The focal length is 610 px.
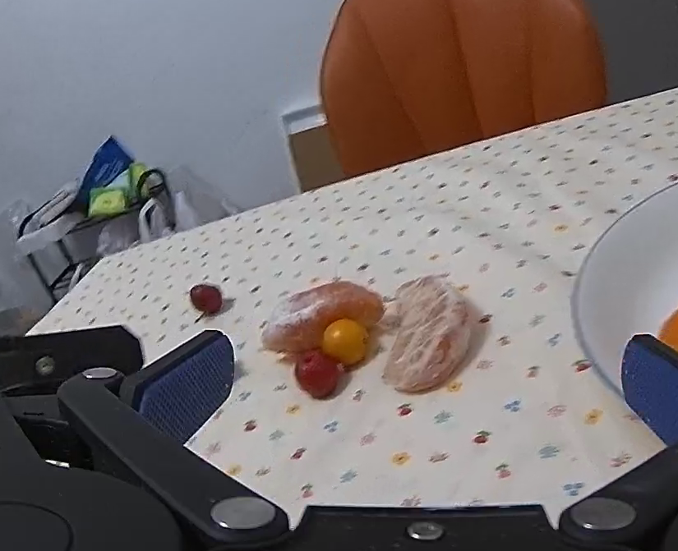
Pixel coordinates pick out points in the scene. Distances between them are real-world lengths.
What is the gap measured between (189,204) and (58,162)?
2.615ft

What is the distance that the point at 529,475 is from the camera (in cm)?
23.0

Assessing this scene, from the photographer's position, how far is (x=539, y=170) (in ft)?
1.515

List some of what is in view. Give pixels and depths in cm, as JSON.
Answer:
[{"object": "white plate", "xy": [647, 241], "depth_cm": 28.0}]

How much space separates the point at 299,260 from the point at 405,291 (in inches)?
5.66

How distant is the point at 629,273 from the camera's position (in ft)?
0.888

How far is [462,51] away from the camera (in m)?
0.989

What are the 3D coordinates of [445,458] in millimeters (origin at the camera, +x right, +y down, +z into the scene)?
(44, 81, 257)

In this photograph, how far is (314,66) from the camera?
6.229 ft

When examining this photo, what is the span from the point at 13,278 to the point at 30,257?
0.273 m

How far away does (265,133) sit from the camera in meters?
2.034

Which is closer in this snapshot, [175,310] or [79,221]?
[175,310]

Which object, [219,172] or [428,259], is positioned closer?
[428,259]

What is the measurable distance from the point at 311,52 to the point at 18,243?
1.312 meters

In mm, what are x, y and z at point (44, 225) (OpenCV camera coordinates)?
(-1096, -151, 2087)

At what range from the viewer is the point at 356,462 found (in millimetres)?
276

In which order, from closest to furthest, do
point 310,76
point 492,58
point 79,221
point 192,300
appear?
point 192,300 < point 492,58 < point 310,76 < point 79,221

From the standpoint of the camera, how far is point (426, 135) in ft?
3.425
